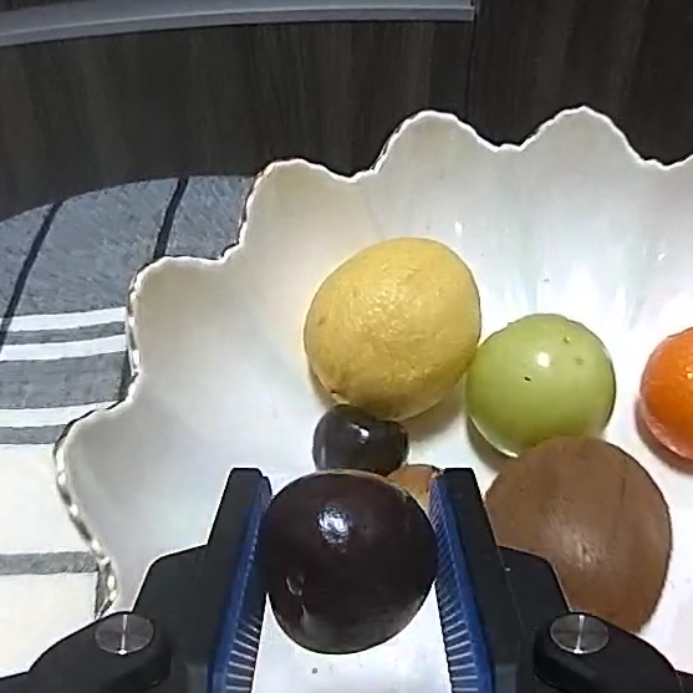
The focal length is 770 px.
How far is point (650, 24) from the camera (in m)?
0.699
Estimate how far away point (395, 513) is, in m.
0.106
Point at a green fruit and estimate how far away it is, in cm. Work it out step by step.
Pixel: (540, 386)
Edge pixels: (464, 398), (613, 365)
Apparent span = √((613 - 464)² + (398 - 365)²) = 153 px
Real span ≈ 4.7 cm
Distance from the camera = focal length × real span / apparent span = 770 × 4.7 / 153 = 23.7 cm
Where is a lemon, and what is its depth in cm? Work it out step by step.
Pixel: (391, 326)
Edge pixels: (364, 410), (424, 237)
Apparent span = √((424 - 364)² + (410 - 237)²) = 183 px
Real span ≈ 5.8 cm
Distance from the camera = focal length × real span / apparent span = 770 × 5.8 / 183 = 24.4 cm
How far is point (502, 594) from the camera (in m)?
0.084
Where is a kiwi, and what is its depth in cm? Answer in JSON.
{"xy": [580, 531], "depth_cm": 17.8}
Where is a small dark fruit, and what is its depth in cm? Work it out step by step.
Pixel: (360, 444)
Edge pixels: (312, 436), (408, 446)
Apparent span = √((408 - 312)² + (446 - 436)²) = 97 px
Real span ≈ 2.9 cm
Distance from the camera = focal length × real span / apparent span = 770 × 2.9 / 97 = 23.0 cm
